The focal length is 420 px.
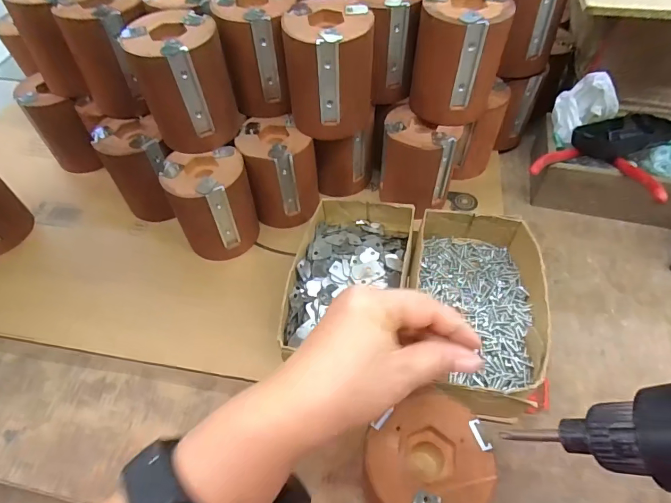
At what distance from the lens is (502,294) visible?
0.392m

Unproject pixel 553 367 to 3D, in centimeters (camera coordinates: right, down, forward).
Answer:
(20.0, 10.7, 38.8)

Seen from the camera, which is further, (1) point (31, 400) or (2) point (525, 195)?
(2) point (525, 195)

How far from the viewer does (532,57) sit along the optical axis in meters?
0.458

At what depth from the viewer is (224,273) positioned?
0.445 metres

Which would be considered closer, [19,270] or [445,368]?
[445,368]

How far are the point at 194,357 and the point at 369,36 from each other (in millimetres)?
329

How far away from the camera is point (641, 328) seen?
15.87 inches

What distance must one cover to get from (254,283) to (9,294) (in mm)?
262

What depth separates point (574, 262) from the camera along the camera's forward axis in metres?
0.452

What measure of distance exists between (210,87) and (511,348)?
0.339 m

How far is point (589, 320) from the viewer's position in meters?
0.410

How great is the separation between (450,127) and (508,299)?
0.179 m

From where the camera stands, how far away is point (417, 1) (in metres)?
0.379

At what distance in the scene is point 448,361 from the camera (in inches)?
8.84

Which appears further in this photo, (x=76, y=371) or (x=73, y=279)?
(x=73, y=279)

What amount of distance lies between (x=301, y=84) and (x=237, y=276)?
20.0 centimetres

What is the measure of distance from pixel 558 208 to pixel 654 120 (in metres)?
0.134

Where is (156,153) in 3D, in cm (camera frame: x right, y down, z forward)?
(-18.6, -10.2, 43.7)

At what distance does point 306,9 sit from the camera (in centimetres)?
36.9

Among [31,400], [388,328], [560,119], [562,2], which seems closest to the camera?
[388,328]

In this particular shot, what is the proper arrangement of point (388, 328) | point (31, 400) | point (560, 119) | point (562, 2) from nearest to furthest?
point (388, 328)
point (31, 400)
point (562, 2)
point (560, 119)

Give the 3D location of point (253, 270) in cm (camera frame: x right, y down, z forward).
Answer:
(-8.7, 2.0, 44.2)
